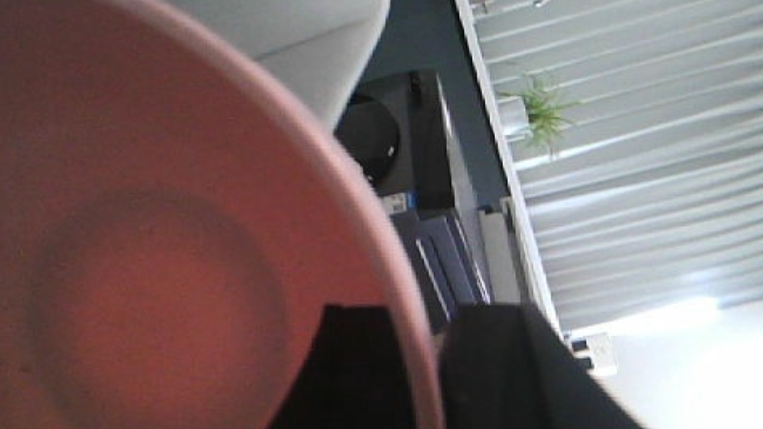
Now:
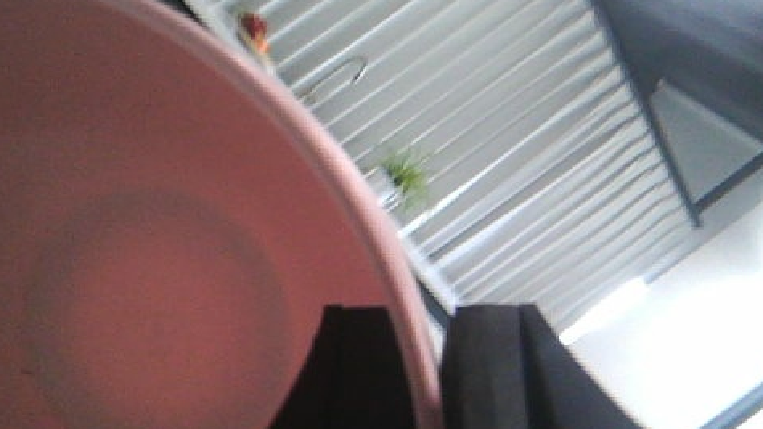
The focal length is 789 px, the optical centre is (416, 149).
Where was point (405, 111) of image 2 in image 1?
[568, 50]
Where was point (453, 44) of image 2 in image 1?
[643, 2]
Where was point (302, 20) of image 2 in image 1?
out of view
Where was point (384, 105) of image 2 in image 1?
[551, 36]
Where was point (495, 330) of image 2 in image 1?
on the gripper
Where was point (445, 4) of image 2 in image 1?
out of view
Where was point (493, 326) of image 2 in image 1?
on the gripper
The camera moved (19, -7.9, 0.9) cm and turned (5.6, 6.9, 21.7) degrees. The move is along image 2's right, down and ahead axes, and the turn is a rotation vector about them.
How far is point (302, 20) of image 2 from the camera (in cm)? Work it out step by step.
Same point in image 1: out of view, so can't triangulate
Estimated depth: about 385.6 cm
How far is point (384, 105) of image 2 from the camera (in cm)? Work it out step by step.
Same point in image 1: (551, 36)
Lens distortion: small
With the camera's turn undone = (551, 36) rotated by (-5.6, -6.9, -21.7) degrees = (420, 90)
Shift in x = 420 - 384 = 36 px
Pixels from centre = 420 - 416 = 4 px
Depth = (focal length * move right - pixels from centre * move ahead) / shift = (789 * 19 - 4 * 0.9) / 36 = (14991 - 3.6) / 36 = 14987.4 / 36 = 416.3 cm
